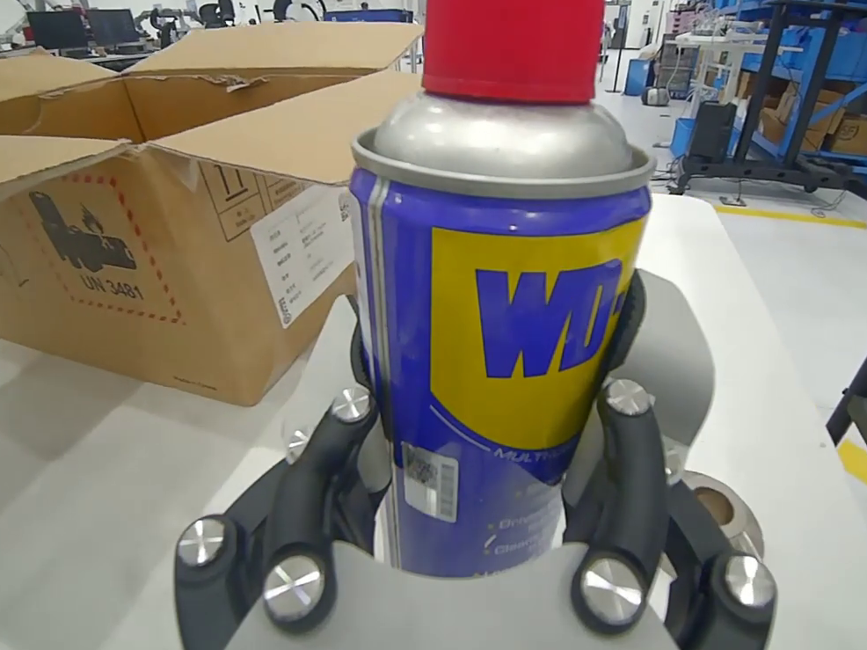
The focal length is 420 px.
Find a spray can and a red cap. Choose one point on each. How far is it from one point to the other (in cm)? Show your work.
Spray can: pixel (495, 222), depth ≈ 6.7 cm
Red cap: pixel (513, 1), depth ≈ 6.5 cm
Gap in the image plane ≈ 3.6 cm
Depth gap = 6.7 - 6.5 = 0.2 cm
Distance = sqrt(gap in the image plane^2 + depth gap^2) = sqrt(3.6^2 + 0.2^2) = 3.6 cm
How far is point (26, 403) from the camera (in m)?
0.27
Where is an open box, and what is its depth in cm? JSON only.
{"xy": [100, 240], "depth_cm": 21.0}
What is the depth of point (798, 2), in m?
1.81
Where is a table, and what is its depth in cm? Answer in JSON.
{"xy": [56, 484], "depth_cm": 22.0}
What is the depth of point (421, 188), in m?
0.07
